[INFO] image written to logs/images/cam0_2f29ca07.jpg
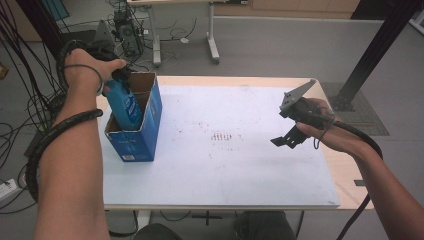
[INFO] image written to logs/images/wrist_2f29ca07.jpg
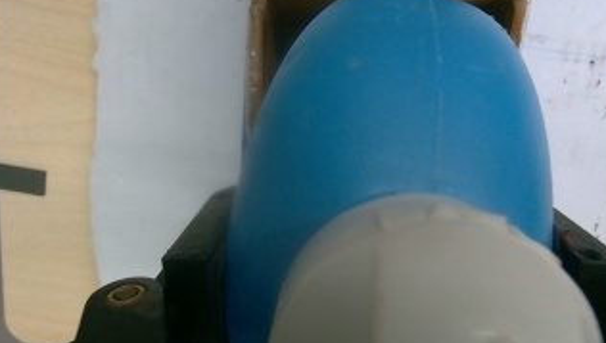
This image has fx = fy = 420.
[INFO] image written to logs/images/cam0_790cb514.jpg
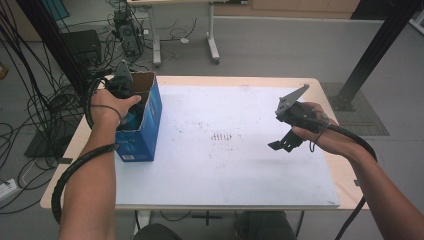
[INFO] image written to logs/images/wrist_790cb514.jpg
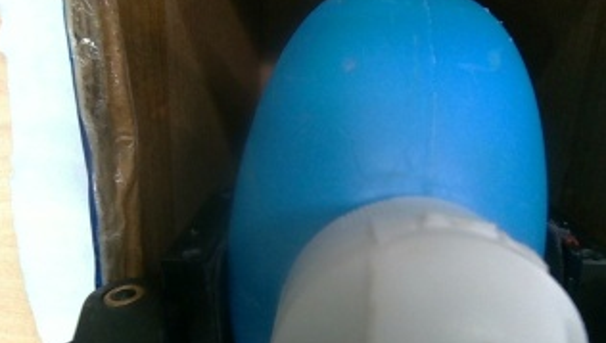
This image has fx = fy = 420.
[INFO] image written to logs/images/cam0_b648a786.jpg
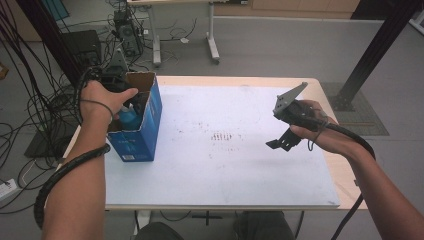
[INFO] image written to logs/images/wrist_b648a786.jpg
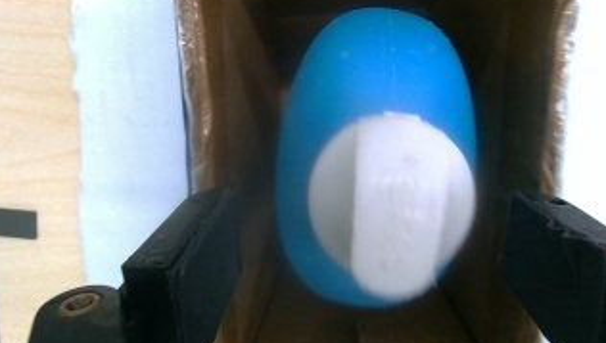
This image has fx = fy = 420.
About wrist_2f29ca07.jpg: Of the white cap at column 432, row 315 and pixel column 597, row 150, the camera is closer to the white cap at column 432, row 315.
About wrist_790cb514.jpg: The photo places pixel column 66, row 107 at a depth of 23.8 centimeters.
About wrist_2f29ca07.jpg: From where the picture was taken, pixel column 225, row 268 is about 8.8 centimeters away.
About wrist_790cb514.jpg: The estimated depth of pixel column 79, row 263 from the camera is 25.6 centimeters.
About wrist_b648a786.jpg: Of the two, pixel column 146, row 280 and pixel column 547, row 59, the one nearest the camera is pixel column 146, row 280.
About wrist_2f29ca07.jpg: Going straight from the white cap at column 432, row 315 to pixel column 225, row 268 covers 4.9 centimeters.
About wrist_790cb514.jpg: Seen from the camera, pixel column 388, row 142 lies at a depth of 6.9 centimeters.
